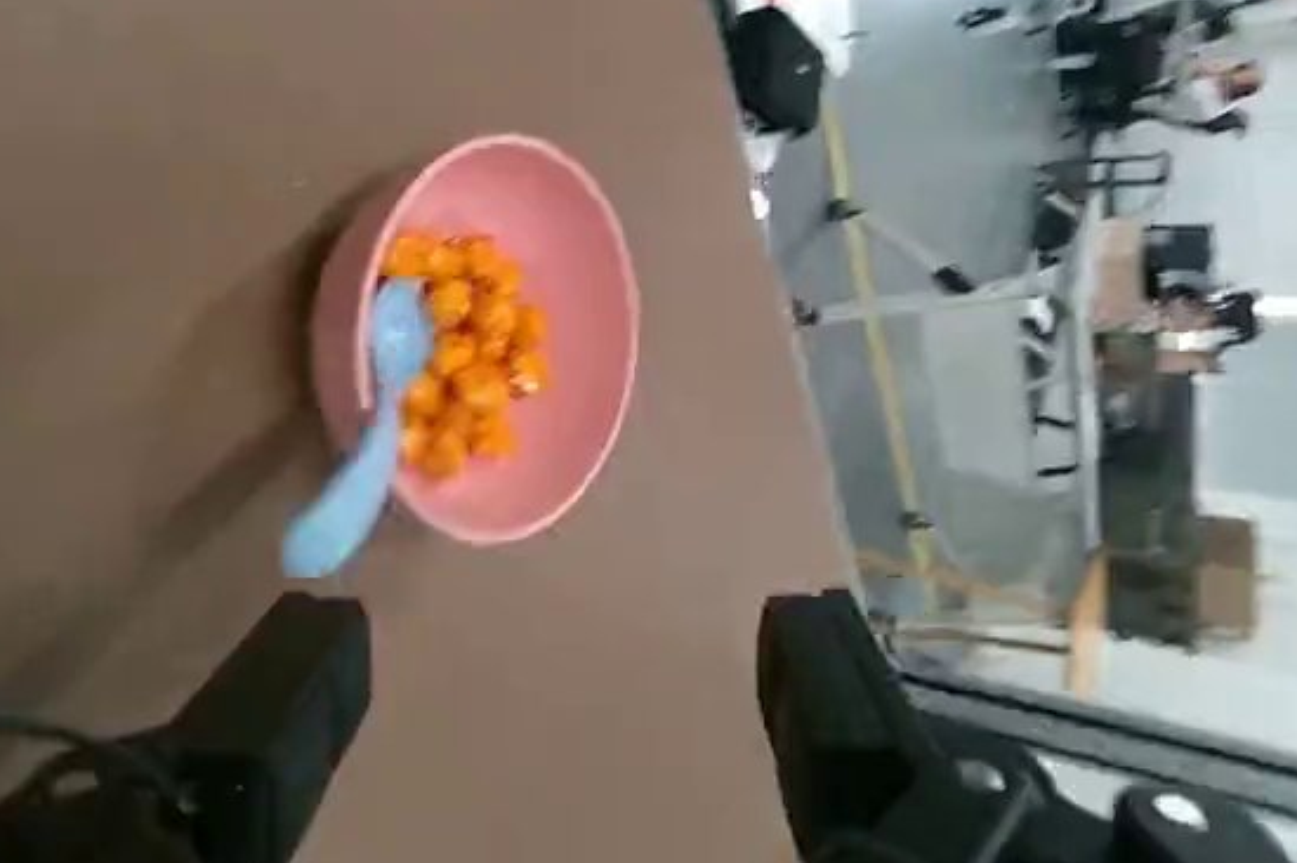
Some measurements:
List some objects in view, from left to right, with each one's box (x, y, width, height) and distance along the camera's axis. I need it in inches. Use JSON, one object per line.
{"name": "blue spoon", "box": [283, 281, 151, 297], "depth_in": 9.2}
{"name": "pink bowl", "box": [314, 134, 325, 411], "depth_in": 13.1}
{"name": "orange ball", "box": [382, 233, 57, 45], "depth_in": 11.8}
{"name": "orange ball", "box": [399, 420, 33, 47], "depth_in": 12.2}
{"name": "orange ball", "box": [403, 373, 43, 47], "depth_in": 12.3}
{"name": "orange ball", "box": [417, 429, 52, 50], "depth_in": 12.5}
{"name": "orange ball", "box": [424, 278, 50, 52], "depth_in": 12.4}
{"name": "orange ball", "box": [427, 243, 40, 38], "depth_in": 12.4}
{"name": "orange ball", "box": [429, 330, 47, 47], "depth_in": 12.7}
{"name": "orange ball", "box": [436, 403, 43, 40], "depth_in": 12.7}
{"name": "orange ball", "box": [453, 363, 56, 52], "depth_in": 12.9}
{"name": "orange ball", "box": [460, 236, 42, 45], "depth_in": 12.9}
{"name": "orange ball", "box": [469, 415, 47, 45], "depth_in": 13.1}
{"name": "orange ball", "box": [469, 292, 47, 45], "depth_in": 13.1}
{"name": "orange ball", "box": [481, 255, 40, 44], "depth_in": 13.4}
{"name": "orange ball", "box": [509, 351, 40, 45], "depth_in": 13.7}
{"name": "orange ball", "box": [512, 304, 35, 47], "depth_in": 13.7}
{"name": "cardboard box", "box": [1092, 217, 59, 113], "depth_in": 90.6}

